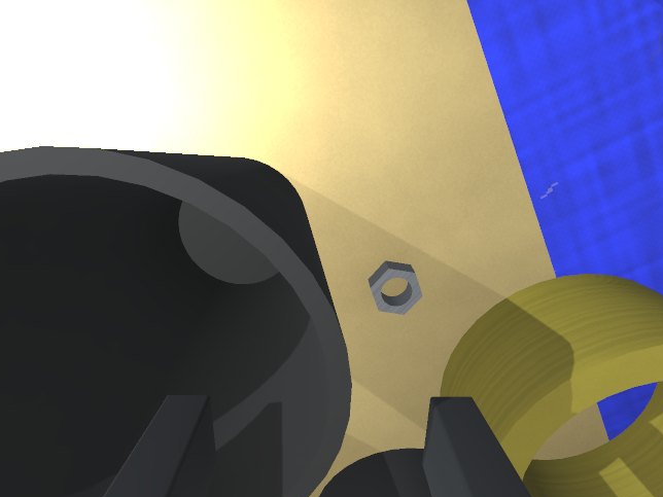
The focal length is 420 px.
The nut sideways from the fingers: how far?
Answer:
1.1 inches to the right
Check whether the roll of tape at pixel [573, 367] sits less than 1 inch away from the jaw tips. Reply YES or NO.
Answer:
NO
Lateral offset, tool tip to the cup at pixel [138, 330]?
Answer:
1.8 inches to the left
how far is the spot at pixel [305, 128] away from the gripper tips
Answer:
3.7 inches
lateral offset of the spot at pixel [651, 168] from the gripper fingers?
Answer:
4.3 inches to the right
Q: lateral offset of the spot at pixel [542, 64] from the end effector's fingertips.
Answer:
2.6 inches to the right
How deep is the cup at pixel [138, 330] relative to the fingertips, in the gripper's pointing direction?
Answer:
1.3 inches
